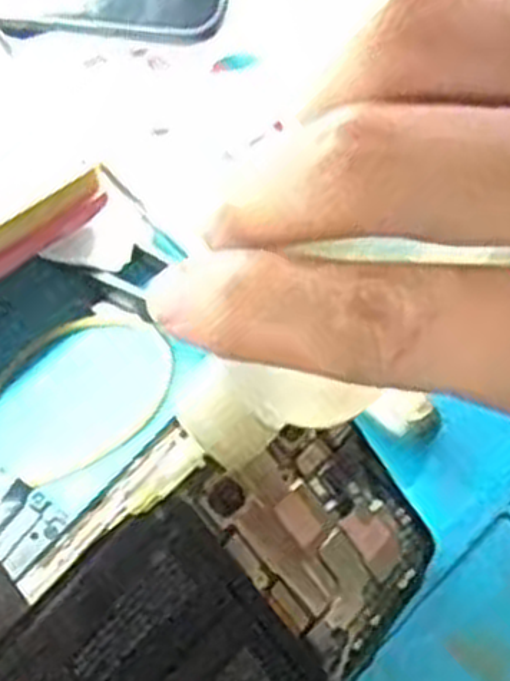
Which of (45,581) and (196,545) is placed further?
(196,545)

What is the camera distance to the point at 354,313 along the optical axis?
182 millimetres

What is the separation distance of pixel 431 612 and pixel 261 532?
0.184ft

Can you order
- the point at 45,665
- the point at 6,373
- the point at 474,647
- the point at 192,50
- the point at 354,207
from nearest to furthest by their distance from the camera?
1. the point at 354,207
2. the point at 45,665
3. the point at 474,647
4. the point at 6,373
5. the point at 192,50

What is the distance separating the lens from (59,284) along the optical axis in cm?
32.0

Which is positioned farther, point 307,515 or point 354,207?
point 307,515

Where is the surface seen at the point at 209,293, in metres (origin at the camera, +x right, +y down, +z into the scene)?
(-0.008, -0.008, 0.196)

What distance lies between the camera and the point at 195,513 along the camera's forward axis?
23.7 cm

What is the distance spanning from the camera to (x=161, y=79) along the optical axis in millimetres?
373

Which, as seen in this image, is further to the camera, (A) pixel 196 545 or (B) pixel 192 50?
(B) pixel 192 50

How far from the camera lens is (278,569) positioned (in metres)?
0.25

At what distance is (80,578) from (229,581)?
37 millimetres

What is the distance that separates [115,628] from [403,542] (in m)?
0.08

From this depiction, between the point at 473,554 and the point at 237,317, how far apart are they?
0.12 m

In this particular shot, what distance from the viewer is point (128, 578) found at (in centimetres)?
22.3

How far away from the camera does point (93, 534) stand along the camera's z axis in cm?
22.1

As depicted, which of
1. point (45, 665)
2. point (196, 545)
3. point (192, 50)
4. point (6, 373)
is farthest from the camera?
point (192, 50)

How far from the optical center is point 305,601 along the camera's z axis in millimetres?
249

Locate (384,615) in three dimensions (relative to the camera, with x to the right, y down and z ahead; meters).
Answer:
(0.030, 0.065, 0.262)

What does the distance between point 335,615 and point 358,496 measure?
2.9 cm

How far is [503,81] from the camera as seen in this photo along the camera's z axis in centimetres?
18.1

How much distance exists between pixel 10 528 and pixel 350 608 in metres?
0.09

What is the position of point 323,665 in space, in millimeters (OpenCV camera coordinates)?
(15, 73, 248)
